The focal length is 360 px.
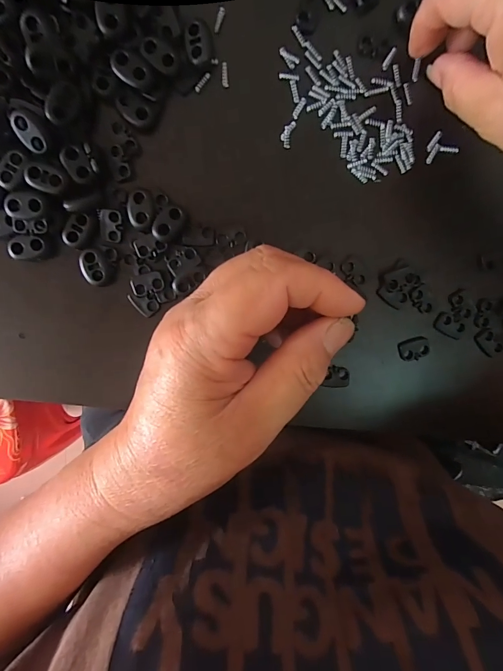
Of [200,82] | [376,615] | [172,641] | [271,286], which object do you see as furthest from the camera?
[200,82]

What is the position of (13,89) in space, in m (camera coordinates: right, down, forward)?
(-0.119, -0.122, 0.178)

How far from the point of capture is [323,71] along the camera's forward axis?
195 mm

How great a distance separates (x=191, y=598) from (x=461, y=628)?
0.119m

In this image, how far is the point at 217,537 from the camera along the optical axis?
0.182m

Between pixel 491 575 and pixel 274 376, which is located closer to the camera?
pixel 274 376

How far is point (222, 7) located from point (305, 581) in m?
0.303

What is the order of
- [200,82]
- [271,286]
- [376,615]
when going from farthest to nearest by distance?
[200,82] > [376,615] > [271,286]

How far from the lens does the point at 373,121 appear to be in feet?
0.660

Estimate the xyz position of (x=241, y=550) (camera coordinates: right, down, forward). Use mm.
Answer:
(-5, 106, 177)

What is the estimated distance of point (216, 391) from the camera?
12.9cm

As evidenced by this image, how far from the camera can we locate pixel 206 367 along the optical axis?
12.4cm

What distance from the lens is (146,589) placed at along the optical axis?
16.2cm

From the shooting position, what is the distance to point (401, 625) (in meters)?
0.165

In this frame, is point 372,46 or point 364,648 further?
point 372,46

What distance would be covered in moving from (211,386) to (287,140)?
5.92 inches

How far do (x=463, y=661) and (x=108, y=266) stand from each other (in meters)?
0.249

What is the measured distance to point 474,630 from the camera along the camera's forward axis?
0.512 ft

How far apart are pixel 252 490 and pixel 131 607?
79 millimetres

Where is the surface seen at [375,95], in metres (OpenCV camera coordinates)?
(0.069, -0.133, 0.199)

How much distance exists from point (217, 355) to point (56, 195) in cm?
13.5

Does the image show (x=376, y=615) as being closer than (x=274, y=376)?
No

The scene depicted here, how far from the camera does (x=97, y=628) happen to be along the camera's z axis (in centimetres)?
15.6
